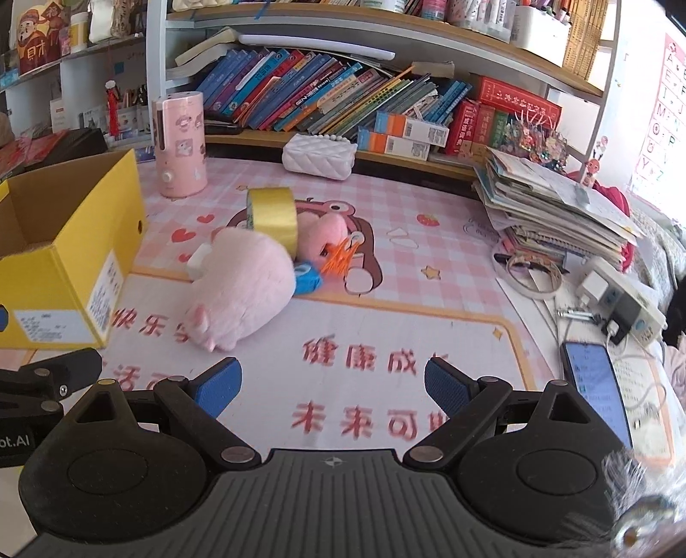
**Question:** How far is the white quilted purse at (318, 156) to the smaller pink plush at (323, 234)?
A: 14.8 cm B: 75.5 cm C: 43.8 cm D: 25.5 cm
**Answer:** D

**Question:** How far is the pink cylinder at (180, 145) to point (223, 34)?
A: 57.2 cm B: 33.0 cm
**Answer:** B

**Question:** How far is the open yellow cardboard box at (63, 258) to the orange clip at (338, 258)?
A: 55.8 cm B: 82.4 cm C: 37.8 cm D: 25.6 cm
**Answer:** D

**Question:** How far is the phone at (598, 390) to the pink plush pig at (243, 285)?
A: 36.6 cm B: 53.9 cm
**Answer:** A

